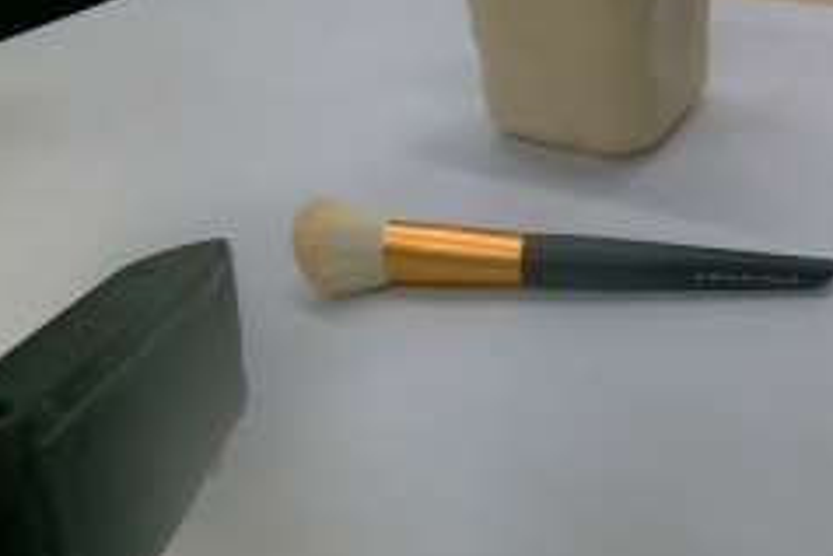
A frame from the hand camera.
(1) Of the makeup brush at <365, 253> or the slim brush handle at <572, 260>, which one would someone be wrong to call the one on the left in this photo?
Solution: the slim brush handle
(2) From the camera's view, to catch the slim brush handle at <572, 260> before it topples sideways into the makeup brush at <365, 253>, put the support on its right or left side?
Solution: left
